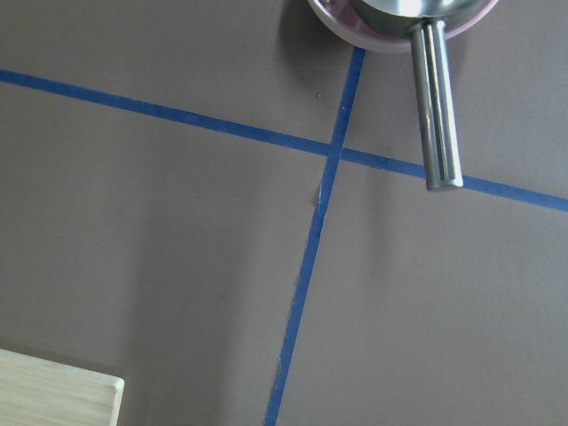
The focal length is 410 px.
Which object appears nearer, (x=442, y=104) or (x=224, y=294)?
(x=442, y=104)

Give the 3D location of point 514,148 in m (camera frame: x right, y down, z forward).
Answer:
(0.186, -0.051, 0.332)

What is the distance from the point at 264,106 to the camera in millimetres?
336

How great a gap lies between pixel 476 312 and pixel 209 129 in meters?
0.267

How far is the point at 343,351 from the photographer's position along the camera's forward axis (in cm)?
34.2

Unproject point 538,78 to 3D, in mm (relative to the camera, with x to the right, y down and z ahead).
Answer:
(204, -107, 330)

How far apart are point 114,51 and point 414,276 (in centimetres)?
30.9

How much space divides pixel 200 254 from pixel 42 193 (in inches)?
5.60

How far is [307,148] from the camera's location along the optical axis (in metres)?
0.336

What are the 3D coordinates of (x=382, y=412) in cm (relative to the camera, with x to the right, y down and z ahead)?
(8.2, 16.8, 34.3)

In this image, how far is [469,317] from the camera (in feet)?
1.110

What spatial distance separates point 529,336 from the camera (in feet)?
1.108

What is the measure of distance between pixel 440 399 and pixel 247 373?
16.3cm

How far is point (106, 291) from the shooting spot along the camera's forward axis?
1.131 feet

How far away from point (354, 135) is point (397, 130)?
0.114ft

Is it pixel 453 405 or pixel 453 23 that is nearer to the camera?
pixel 453 23

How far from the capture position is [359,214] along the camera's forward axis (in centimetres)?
33.7

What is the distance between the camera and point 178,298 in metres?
0.344

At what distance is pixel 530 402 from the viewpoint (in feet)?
1.114

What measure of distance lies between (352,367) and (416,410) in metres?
0.064
